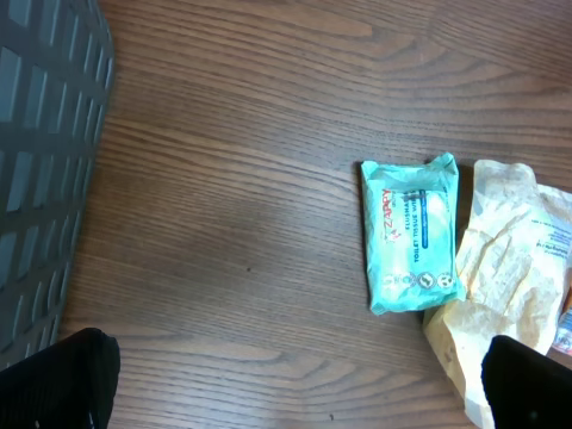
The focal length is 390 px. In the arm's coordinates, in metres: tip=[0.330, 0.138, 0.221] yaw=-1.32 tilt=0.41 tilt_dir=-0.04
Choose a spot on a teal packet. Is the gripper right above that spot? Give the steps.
Teal packet: pixel (410, 192)
Spot straight below the gripper: (263, 238)
Offset right in the image: about 0.114 m
Offset up in the image: about 0.039 m
Image right, in the arm's axes = (cos(yaw), sin(yaw)) = (cos(-1.32), sin(-1.32)) = (0.248, -0.969)
Image up, in the arm's axes = (-sin(yaw), cos(yaw)) = (0.969, 0.248)
Move = offset right * image right + offset up * image up = 0.114 * (0.248, -0.969) + 0.039 * (0.969, 0.248) = (0.066, -0.101) m
Goal = tip + move = (0.330, 0.138) + (0.066, -0.101) = (0.396, 0.037) m
Length of the move = sqrt(0.066^2 + (-0.101)^2) = 0.121 m
Lined up (within 0.02 m)? 0.121 >= 0.02, so no
